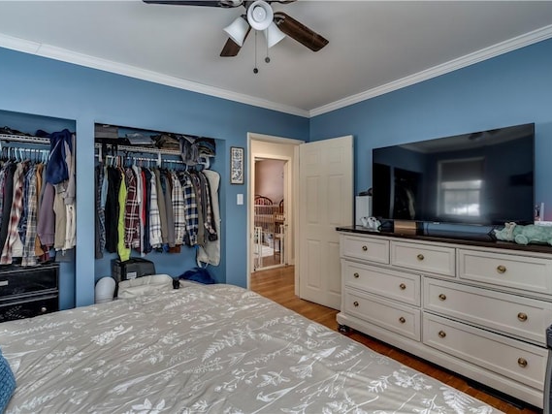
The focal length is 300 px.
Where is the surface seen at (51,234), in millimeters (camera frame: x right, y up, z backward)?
(-1787, -217, -2422)

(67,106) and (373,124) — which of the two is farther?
(373,124)

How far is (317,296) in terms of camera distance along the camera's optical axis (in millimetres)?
3681

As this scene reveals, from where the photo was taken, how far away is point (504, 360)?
6.13ft

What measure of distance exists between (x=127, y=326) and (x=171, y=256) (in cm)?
195

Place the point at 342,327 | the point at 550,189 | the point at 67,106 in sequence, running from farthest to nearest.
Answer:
the point at 342,327 > the point at 67,106 > the point at 550,189

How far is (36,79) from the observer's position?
7.62 ft

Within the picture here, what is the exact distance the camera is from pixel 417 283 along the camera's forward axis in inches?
90.7

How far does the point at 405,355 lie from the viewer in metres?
2.44

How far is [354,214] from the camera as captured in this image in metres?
3.32

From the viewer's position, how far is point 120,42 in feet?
7.43

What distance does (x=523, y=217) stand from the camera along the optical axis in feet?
6.61

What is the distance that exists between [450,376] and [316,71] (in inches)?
107

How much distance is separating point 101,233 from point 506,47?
3618 millimetres

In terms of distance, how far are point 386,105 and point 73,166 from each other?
300 centimetres

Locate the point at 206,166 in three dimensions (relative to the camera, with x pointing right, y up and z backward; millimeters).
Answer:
(-805, 473, -3467)

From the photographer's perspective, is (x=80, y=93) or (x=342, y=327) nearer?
(x=80, y=93)

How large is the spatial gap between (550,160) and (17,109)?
3.88m

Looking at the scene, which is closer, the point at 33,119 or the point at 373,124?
the point at 33,119

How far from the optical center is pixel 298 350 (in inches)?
47.4

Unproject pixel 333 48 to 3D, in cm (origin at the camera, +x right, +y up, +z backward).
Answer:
(45, 124, -232)

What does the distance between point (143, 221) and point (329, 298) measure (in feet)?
7.30

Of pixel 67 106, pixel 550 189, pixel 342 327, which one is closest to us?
pixel 550 189
